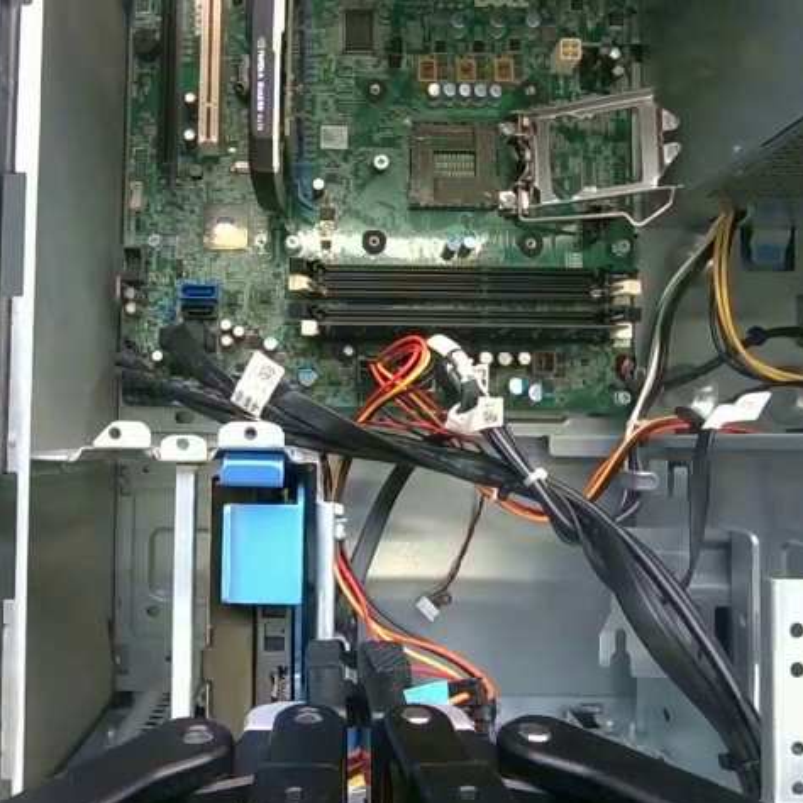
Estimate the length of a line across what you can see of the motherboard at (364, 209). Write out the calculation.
Physical size ~ 22.3 cm
Endpoints: (126, 209), (602, 209)
Apparent size = 602 - 126 = 476 px
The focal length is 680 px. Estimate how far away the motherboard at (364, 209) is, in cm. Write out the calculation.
Distance = focal length * physical size / apparent size = 680 * 22.3 / 476 = 31.9 cm
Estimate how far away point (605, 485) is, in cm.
30.0
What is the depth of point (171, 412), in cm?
32.7
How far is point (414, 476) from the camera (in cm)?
33.4
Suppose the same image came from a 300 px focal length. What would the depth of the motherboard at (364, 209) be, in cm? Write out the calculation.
Distance = focal length * physical size / apparent size = 300 * 22.3 / 476 = 14.1 cm
